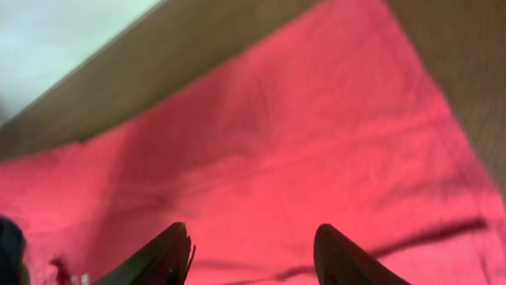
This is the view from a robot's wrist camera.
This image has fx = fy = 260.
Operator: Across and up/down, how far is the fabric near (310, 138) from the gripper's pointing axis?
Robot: right 6.1 centimeters and down 3.7 centimeters
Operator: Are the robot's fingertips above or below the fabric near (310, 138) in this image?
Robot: below
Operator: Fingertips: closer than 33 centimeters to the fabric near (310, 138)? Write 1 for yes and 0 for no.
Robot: 1
